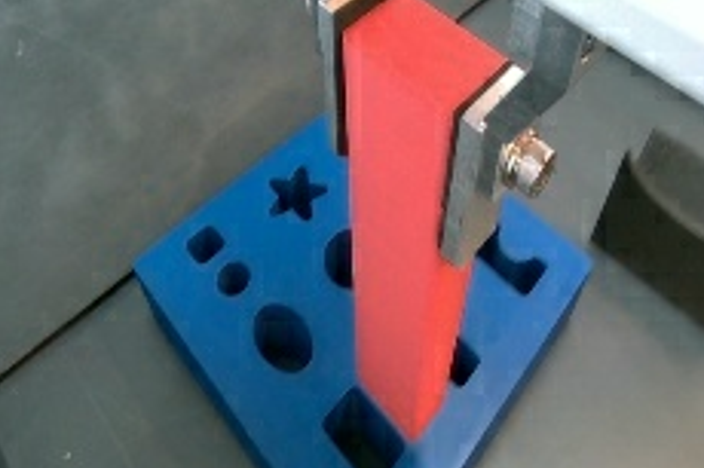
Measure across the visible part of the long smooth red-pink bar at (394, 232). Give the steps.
Physical size ≈ 14.3 cm
Edge pixels: (369, 391), (430, 8)
Size in the image = √((430 − 369)² + (391 − 8)²) = 388 px
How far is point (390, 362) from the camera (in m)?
0.21
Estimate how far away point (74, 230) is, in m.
0.35
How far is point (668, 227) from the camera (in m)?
0.36
